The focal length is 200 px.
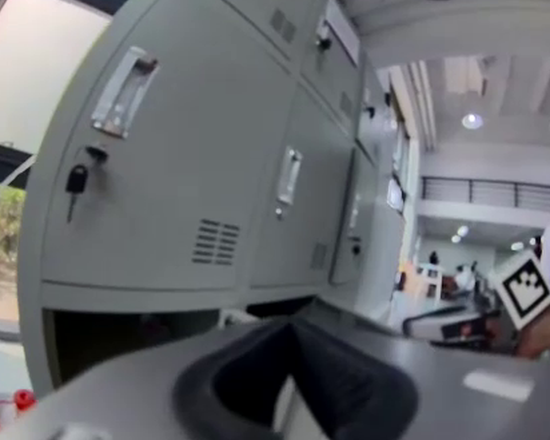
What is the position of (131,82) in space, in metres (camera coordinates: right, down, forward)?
(-0.165, -0.156, 0.176)

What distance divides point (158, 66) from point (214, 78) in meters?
0.081

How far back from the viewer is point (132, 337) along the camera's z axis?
0.405 meters

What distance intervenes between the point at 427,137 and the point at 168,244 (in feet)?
24.264

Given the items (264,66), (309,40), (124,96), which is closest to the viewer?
(124,96)

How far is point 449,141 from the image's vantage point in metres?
4.924

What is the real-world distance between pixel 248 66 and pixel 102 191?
0.286 metres

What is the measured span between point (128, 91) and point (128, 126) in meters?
0.041

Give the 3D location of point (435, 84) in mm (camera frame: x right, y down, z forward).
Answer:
(3949, -3368, 3553)

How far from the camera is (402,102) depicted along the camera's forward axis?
3.974 meters

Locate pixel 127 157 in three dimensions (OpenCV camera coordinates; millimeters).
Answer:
(-164, -69, 191)

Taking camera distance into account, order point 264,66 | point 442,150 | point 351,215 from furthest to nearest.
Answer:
point 442,150 > point 351,215 > point 264,66

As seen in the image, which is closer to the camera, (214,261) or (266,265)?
(214,261)

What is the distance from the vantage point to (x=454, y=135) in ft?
15.584

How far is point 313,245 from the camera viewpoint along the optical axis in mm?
471

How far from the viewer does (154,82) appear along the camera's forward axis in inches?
7.67

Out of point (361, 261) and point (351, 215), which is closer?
point (351, 215)

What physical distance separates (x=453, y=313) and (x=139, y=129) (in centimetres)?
45.3

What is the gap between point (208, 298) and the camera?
285 mm

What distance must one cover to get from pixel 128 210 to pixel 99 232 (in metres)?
0.040

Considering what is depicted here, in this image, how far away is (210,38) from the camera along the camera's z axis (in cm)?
22.9

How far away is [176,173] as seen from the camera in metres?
0.236
